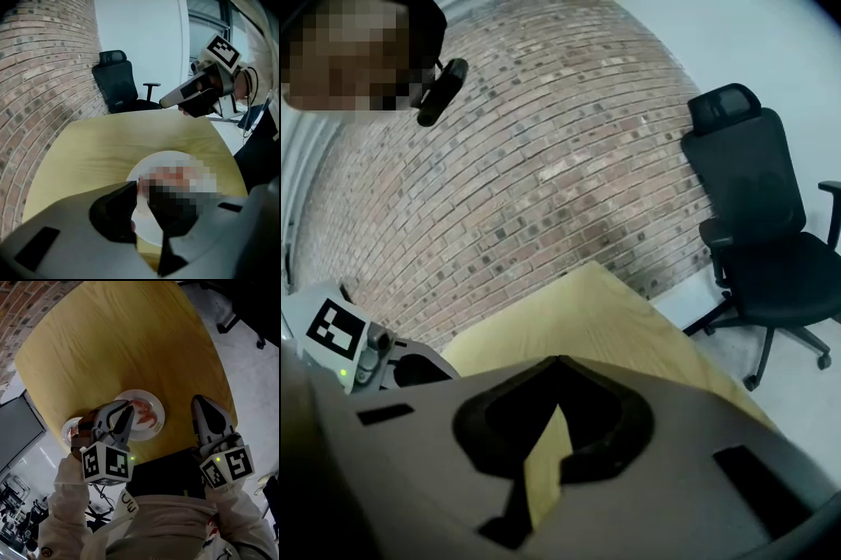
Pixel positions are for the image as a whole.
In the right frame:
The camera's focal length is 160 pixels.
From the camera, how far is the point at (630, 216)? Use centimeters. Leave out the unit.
65.4

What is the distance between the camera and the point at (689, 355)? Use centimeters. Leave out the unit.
12.0

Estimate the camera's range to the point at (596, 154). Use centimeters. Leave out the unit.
56.7

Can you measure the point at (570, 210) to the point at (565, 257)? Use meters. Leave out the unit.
0.199

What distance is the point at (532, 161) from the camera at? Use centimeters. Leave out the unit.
56.9

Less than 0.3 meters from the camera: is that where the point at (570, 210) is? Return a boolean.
False

